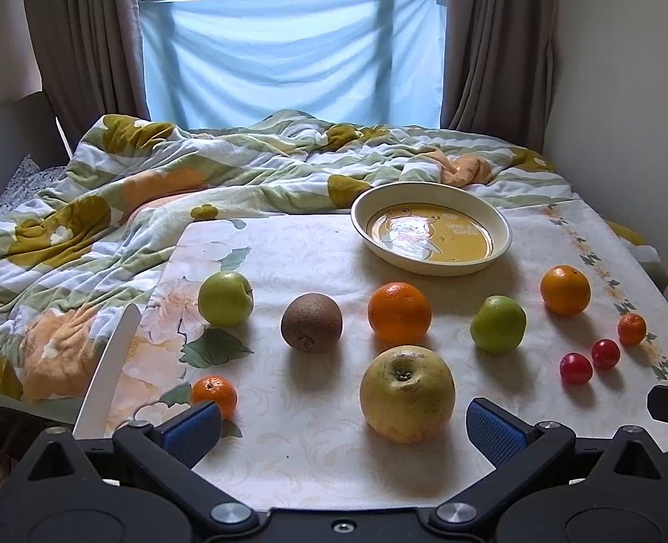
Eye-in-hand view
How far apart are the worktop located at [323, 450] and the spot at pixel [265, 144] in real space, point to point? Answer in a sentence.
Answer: The distance from the worktop located at [323, 450] to the spot at pixel [265, 144] is 97.7 centimetres.
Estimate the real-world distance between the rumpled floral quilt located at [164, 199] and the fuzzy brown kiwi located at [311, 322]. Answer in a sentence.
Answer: In the real scene, the rumpled floral quilt located at [164, 199] and the fuzzy brown kiwi located at [311, 322] are separated by 75.2 centimetres, point to point.
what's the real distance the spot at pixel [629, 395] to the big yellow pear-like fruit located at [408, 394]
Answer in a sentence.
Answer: Between the spot at pixel [629, 395] and the big yellow pear-like fruit located at [408, 394], the distance is 24.6 centimetres.
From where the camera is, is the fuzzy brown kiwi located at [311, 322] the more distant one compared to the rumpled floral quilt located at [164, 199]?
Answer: no
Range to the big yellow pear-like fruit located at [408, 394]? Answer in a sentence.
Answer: In camera coordinates, the big yellow pear-like fruit located at [408, 394] has a depth of 23.6 centimetres.
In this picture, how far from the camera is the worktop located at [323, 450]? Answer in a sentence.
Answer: From where the picture was taken, the worktop located at [323, 450] is about 25.9 centimetres away.
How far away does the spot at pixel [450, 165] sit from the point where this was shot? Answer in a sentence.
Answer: The distance between the lens and the spot at pixel [450, 165] is 103.7 centimetres.
